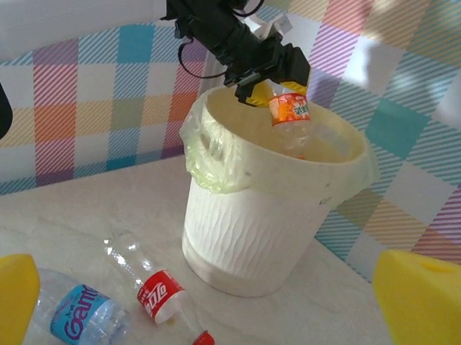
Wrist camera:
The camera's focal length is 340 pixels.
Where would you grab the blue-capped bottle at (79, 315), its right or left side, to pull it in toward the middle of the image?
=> Right.
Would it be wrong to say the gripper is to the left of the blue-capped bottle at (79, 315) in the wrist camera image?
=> Yes.
